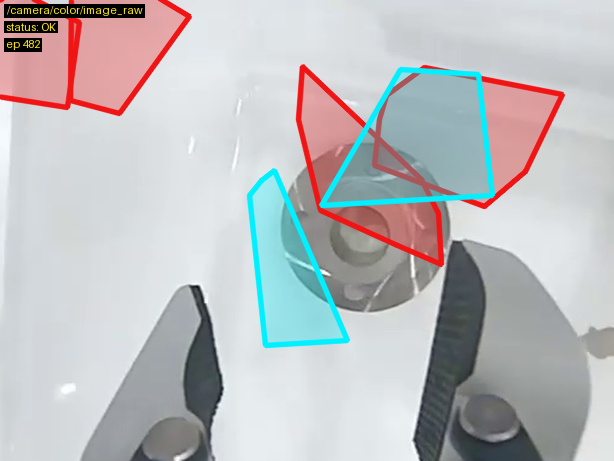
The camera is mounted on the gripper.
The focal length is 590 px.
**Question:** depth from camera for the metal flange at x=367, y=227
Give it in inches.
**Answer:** 7.7 in.

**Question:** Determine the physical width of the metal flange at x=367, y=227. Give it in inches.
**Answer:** 2.2 in.

